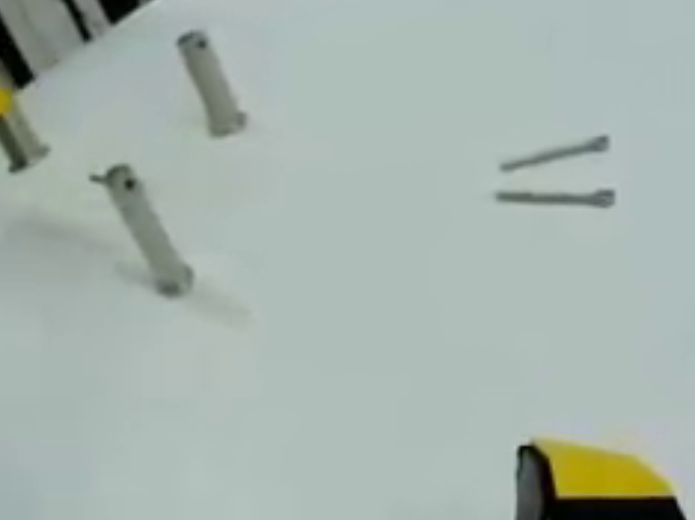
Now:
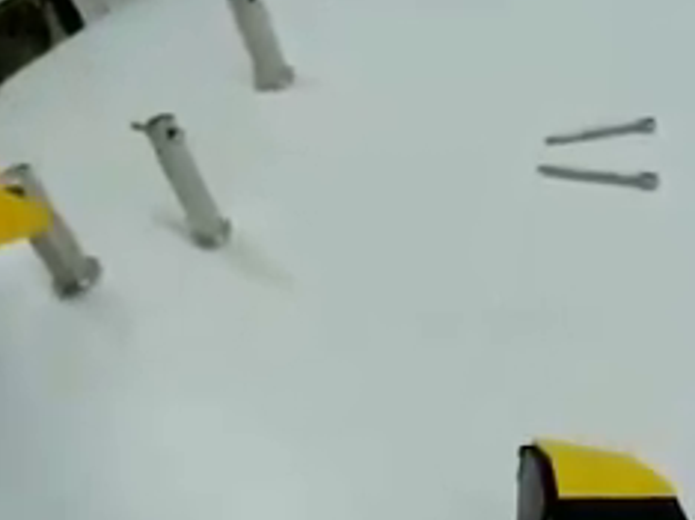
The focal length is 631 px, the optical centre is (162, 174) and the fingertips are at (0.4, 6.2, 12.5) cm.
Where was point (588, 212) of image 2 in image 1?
[545, 234]
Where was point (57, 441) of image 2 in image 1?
[39, 485]
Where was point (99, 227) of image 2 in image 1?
[64, 277]
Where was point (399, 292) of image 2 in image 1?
[364, 325]
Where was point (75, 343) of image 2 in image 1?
[50, 386]
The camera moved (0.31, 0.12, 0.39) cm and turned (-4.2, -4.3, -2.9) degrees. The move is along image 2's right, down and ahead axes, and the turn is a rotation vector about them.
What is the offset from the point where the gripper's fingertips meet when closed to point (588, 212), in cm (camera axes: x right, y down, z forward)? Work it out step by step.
In image 1: (545, 234)
Lens distortion: too large to triangulate
Depth by eye ≈ 19.5 cm
Right of the camera ≈ 15.8 cm
Down from the camera ≈ 1.4 cm
Offset = (right, down, depth) − fingertips = (15.8, 1.4, 19.5) − (0.4, 6.2, 12.5) = (15.4, -4.8, 7.0) cm
Between the fingers? no
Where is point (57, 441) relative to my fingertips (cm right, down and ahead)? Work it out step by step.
In image 1: (39, 485)
Lens distortion: too large to triangulate
Depth by eye ≈ 21.8 cm
Right of the camera ≈ -3.9 cm
Down from the camera ≈ 9.9 cm
Offset = (right, down, depth) − fingertips = (-3.9, 9.9, 21.8) − (0.4, 6.2, 12.5) = (-4.3, 3.7, 9.3) cm
Between the fingers? no
